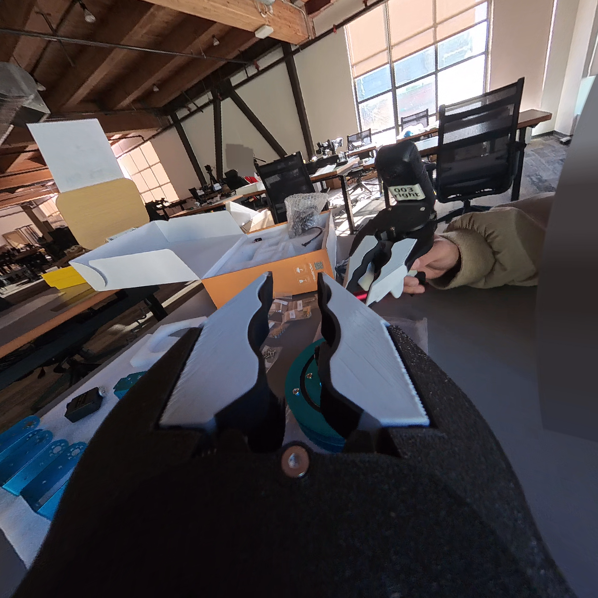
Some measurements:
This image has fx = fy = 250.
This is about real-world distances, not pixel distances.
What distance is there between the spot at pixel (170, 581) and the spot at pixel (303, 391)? 7.9 inches
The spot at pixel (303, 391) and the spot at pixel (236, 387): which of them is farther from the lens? the spot at pixel (303, 391)
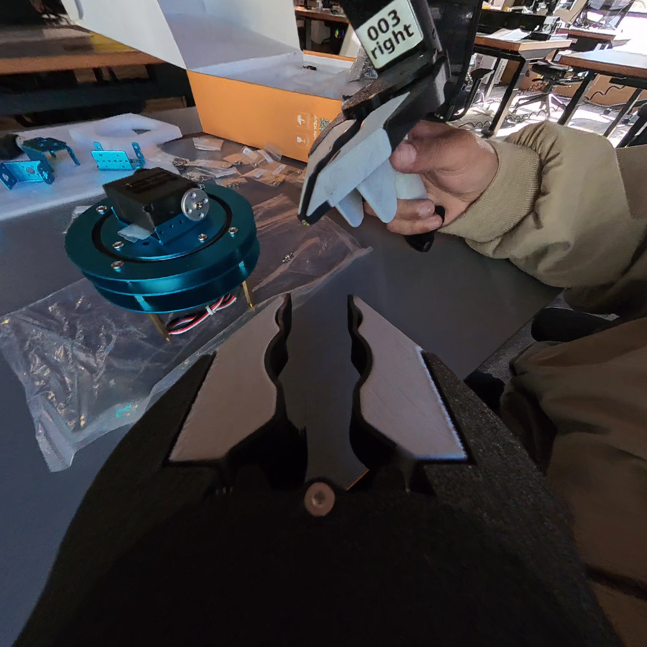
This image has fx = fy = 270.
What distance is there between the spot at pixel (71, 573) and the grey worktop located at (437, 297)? 10.8 inches
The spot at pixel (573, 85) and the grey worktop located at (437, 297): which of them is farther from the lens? the spot at pixel (573, 85)
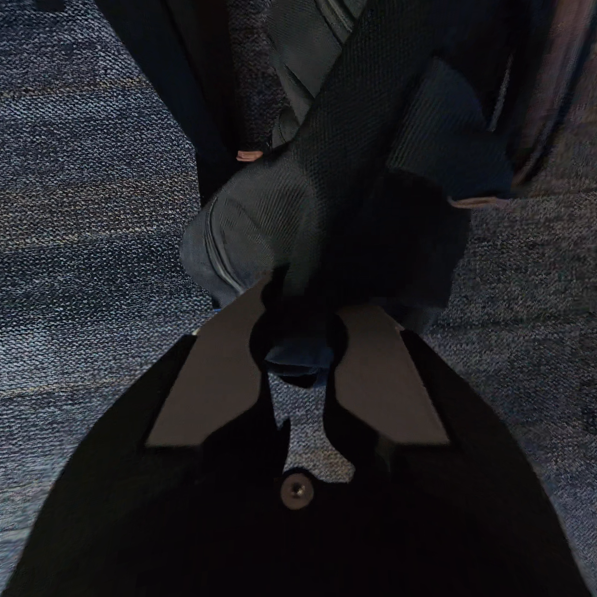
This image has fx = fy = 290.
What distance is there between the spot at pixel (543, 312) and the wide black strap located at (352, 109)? 24.2 inches
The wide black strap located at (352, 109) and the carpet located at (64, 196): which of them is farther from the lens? the carpet
